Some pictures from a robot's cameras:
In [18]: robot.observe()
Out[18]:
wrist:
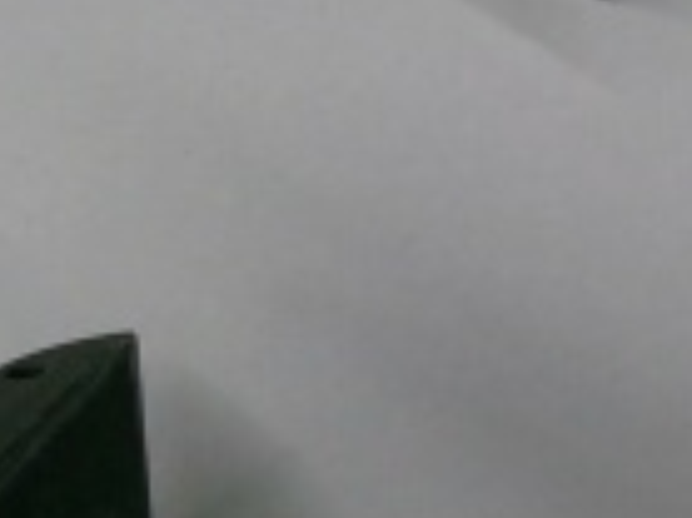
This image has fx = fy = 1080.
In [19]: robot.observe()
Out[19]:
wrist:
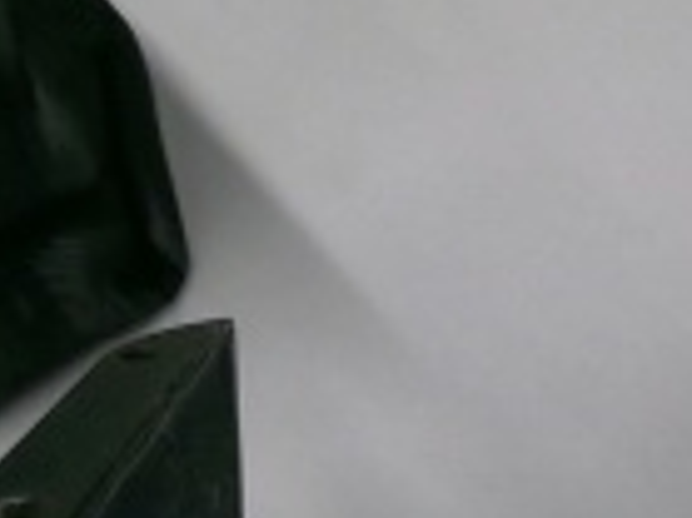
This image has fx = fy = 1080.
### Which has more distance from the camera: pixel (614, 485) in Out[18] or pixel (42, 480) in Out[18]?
Pixel (614, 485) in Out[18] is further away.

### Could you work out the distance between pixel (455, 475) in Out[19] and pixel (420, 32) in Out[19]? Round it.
10 cm

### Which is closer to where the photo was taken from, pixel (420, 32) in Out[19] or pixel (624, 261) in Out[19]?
Pixel (624, 261) in Out[19] is nearer.

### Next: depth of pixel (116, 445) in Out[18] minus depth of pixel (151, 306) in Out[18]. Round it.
Something like -3 cm.

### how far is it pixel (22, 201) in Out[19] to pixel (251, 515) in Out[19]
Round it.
Close to 6 cm.

